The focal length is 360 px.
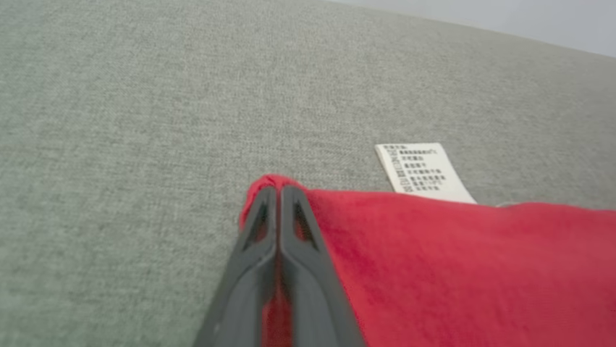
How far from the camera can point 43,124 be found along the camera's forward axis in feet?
0.331

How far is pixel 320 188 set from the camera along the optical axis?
0.357 ft

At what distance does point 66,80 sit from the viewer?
11.6cm

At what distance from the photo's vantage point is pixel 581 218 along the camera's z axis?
0.125 meters

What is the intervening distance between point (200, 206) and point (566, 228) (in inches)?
4.63

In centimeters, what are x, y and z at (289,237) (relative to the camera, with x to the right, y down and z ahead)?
(-0.5, 1.5, 8.3)

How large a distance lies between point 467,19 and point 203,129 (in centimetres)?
42.5

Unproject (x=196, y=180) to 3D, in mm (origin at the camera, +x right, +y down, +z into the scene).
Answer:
(-33, 2, 100)

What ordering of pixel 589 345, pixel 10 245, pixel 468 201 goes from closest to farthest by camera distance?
1. pixel 10 245
2. pixel 589 345
3. pixel 468 201

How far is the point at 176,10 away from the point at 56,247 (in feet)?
0.452

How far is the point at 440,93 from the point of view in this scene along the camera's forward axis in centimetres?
16.3

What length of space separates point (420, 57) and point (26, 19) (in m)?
0.189

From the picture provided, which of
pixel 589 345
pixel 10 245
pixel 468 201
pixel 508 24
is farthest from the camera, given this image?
pixel 508 24

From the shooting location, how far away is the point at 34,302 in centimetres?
7.0

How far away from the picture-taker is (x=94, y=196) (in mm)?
89

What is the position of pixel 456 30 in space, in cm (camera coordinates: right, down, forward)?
(9.8, -9.5, 24.0)

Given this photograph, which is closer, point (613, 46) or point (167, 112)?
point (167, 112)

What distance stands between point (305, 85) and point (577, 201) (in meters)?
0.106

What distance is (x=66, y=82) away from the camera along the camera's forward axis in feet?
0.379

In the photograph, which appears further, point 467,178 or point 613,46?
point 613,46

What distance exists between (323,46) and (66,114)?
0.118 metres

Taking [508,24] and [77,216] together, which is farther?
[508,24]

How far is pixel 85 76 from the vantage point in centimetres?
12.0
